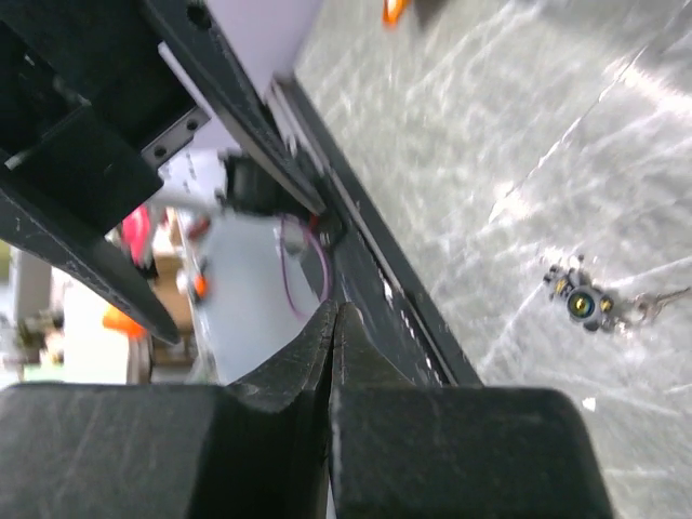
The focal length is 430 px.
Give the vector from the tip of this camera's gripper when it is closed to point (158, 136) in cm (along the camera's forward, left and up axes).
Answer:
(4.5, 8.5, 7.4)

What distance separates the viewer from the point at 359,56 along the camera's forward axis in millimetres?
589

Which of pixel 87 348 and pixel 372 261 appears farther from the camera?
pixel 87 348

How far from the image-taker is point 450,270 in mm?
430

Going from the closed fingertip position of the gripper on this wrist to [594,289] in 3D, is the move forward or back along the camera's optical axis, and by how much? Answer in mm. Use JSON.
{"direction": "forward", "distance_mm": 153}

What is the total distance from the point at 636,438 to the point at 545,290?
120 millimetres

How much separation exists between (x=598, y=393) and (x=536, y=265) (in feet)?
0.35

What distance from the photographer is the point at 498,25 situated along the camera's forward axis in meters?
0.41

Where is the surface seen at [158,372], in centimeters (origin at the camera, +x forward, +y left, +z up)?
(210.3, 97.3, -57.4)

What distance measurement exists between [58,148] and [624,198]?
1.138 ft

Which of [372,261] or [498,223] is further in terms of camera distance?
[372,261]

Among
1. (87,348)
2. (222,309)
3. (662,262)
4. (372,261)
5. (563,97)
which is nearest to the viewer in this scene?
(662,262)

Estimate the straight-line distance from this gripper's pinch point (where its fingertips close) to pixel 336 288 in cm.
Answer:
42.5

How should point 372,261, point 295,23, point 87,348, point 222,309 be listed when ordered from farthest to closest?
1. point 87,348
2. point 222,309
3. point 295,23
4. point 372,261

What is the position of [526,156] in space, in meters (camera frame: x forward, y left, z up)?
(0.375, -0.153, 0.089)

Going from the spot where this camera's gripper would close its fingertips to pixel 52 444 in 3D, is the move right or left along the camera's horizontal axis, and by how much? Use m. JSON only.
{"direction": "left", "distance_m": 0.017}

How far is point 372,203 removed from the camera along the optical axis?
54.0 cm

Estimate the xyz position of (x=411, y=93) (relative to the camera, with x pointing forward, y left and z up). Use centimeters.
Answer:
(49.9, -6.8, 19.3)

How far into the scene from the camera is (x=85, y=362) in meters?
2.26

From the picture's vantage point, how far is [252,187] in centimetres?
53.1

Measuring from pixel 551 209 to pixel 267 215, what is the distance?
35.5 cm

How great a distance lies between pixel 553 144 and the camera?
1.171 feet

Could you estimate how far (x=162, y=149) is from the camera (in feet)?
0.66

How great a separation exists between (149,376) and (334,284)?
181.4 cm

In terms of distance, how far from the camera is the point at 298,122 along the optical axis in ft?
2.32

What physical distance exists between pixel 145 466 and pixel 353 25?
2.218 ft

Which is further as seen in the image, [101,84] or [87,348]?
[87,348]
